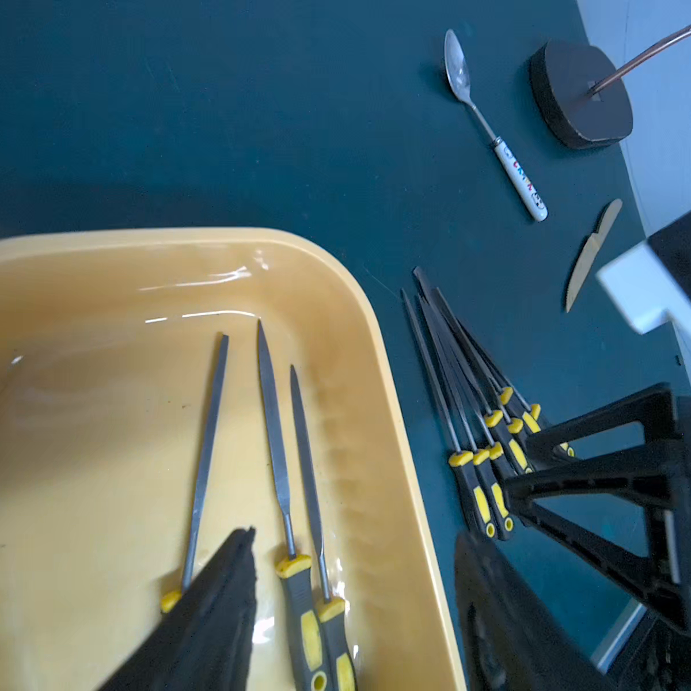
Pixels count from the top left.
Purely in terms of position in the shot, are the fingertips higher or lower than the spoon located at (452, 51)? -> lower
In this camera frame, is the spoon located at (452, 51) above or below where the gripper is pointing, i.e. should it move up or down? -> up
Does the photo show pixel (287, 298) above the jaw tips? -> yes
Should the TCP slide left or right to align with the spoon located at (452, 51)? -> right
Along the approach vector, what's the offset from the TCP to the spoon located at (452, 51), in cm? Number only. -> 34.9
